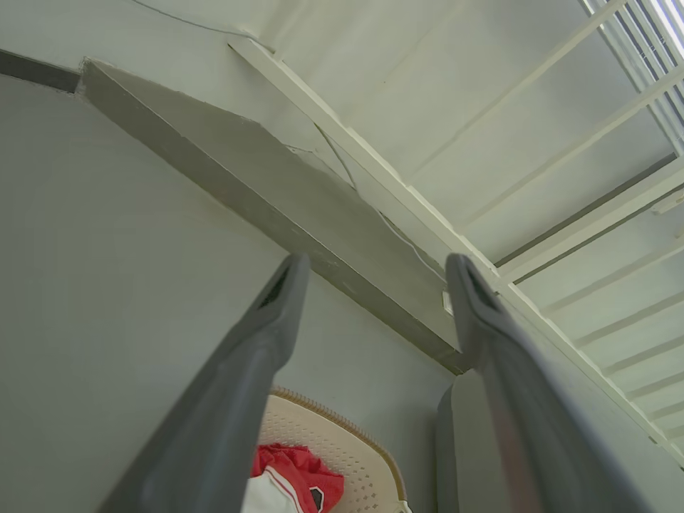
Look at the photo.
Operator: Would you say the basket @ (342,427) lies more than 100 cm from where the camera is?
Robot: No.
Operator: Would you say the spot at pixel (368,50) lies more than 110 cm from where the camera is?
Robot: No.
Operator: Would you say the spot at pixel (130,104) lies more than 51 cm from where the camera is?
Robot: Yes.
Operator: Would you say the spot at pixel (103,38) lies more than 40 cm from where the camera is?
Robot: Yes.
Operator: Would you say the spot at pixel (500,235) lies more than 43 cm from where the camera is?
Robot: Yes.
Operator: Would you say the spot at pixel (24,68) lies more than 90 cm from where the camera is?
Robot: No.
